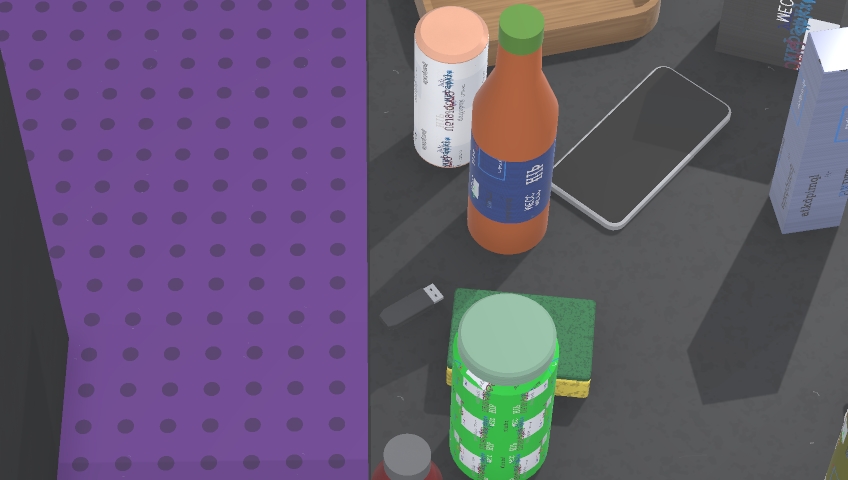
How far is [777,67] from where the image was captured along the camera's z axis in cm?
171.1

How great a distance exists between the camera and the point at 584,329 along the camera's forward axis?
5.046ft

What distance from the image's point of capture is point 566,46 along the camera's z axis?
171.2cm

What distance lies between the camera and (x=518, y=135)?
1.492 metres

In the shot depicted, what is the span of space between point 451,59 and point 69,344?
107.0 cm

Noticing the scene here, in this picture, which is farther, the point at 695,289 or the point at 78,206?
the point at 78,206

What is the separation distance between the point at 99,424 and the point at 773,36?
1047 millimetres

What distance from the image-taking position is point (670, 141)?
5.443 ft

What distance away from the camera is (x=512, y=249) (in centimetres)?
160.4

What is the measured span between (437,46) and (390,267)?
17.0 centimetres

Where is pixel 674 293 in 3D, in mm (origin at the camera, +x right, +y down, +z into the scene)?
(183, 39, 1591)

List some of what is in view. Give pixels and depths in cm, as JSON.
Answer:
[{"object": "jar", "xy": [503, 388], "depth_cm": 139.1}, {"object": "phone", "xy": [638, 147], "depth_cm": 165.6}]

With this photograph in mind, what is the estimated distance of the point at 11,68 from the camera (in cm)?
272.0

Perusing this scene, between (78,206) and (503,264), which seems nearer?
(503,264)

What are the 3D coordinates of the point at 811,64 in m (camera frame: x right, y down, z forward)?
(0.265, -0.120, 1.487)

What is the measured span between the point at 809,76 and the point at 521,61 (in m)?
0.206

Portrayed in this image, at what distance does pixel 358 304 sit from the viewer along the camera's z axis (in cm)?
252.8

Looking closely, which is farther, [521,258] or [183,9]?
[183,9]
